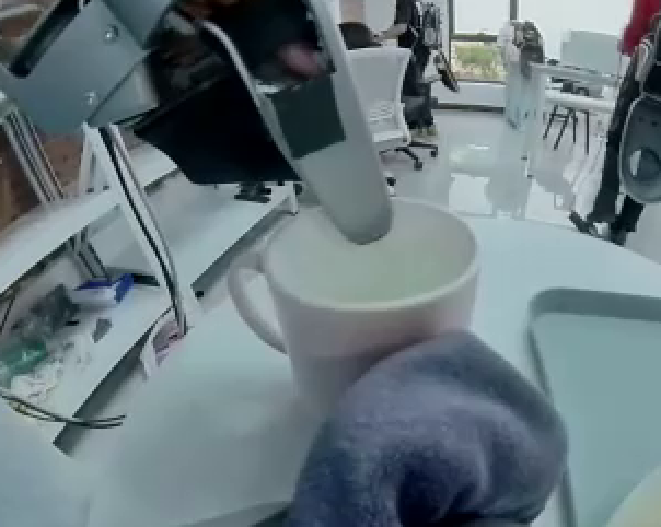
pixel (469, 73) minus pixel (620, 280) depth: 3708 mm
farther from camera (pixel (294, 423) vs the cloth at pixel (379, 508)): pixel (294, 423)
the cloth at pixel (379, 508) / pixel (644, 401) distance: 183 mm
farther of pixel (482, 392) and pixel (633, 372): pixel (633, 372)
pixel (469, 73) → pixel (224, 392) length: 4874 mm
distance from pixel (294, 423) to pixel (620, 280): 275 mm
estimated 3D distance, pixel (633, 372) to pixel (482, 392): 151 mm
